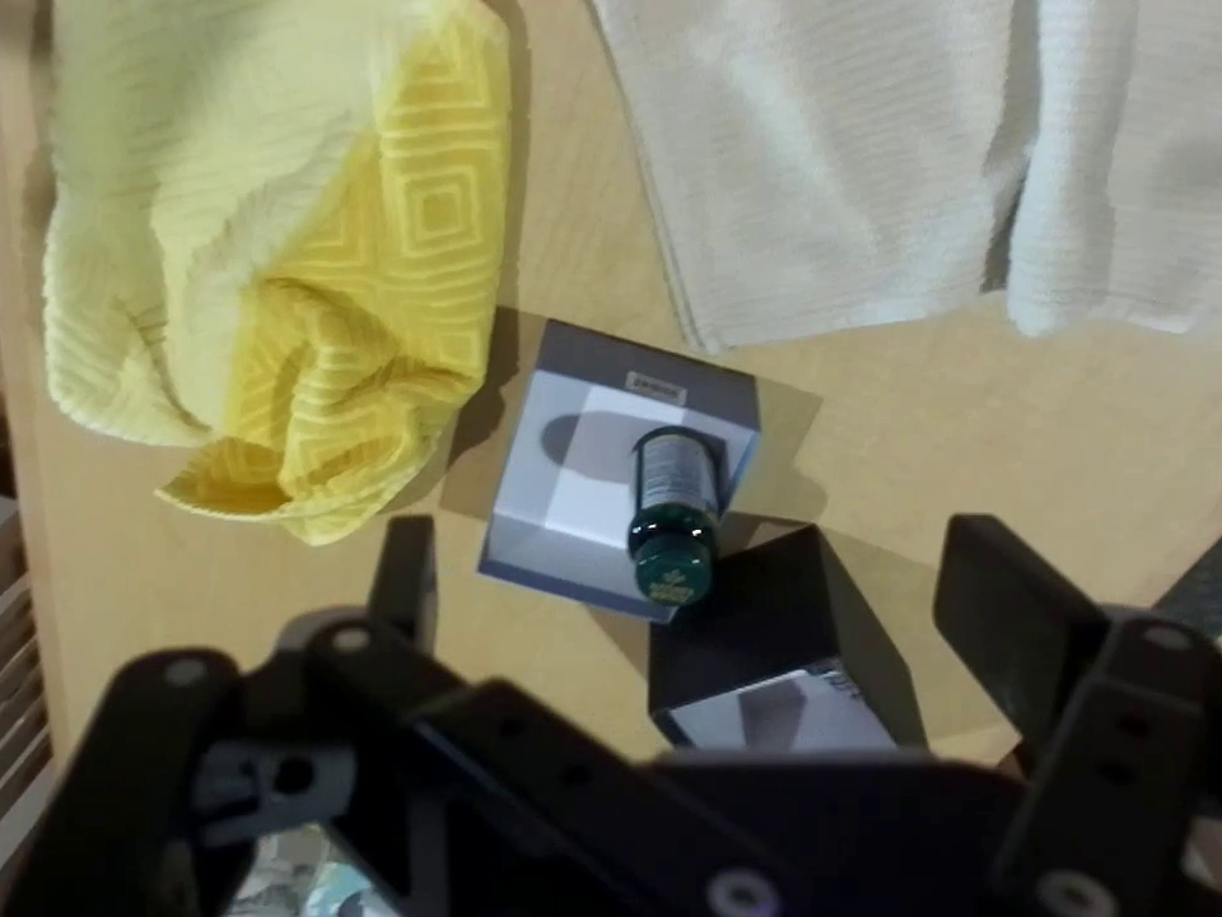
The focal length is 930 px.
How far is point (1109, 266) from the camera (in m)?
0.46
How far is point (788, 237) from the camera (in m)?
0.47
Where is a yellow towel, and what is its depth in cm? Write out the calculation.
Location: (284, 260)
Opposite edges: (44, 264), (500, 275)
Size in the image = √((500 - 44)² + (275 - 264)²) = 456 px
True size ≈ 23.6 cm
Distance = focal length × true size / size in the image = 930 × 23.6 / 456 = 48.1 cm
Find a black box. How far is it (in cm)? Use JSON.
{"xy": [774, 637], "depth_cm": 53.6}
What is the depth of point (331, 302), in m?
0.51
